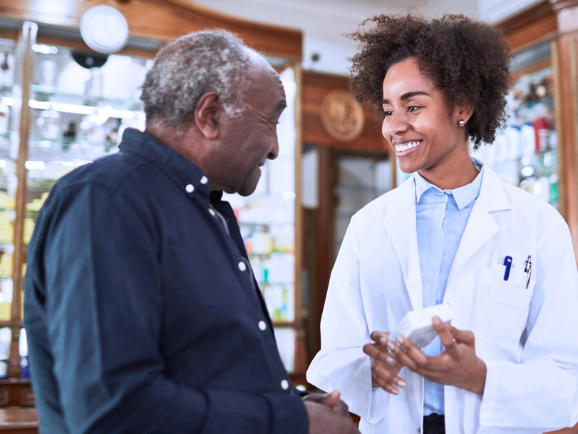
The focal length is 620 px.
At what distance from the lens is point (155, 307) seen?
36.6 inches

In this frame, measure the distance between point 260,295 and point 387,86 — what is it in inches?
31.0

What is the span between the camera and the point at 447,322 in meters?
1.25

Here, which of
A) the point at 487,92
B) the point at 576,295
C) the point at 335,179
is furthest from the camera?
the point at 335,179

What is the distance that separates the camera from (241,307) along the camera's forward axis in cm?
103

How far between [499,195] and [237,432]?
1011mm

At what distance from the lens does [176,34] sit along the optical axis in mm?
4666

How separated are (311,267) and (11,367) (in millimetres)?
3642

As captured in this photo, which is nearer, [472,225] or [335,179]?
[472,225]

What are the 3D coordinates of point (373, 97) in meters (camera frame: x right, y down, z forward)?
(0.28, -0.39, 2.03)

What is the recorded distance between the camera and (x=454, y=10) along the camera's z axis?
6.78 metres

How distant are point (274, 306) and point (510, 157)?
2.18 meters

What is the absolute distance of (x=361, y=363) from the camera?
1.52 m

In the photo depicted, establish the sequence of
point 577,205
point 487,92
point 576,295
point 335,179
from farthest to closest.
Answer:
1. point 335,179
2. point 577,205
3. point 487,92
4. point 576,295

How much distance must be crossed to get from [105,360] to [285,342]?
4146 millimetres

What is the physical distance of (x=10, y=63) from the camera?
441cm

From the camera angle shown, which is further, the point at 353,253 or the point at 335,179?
the point at 335,179

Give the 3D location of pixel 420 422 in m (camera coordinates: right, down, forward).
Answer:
(0.32, 0.50, 1.50)

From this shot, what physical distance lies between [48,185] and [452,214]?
3430 millimetres

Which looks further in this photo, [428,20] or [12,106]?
[12,106]

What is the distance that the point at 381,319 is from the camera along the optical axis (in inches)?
63.2

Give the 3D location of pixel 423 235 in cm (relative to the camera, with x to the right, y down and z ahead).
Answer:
(36, 5, 166)

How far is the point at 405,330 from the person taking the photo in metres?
1.26
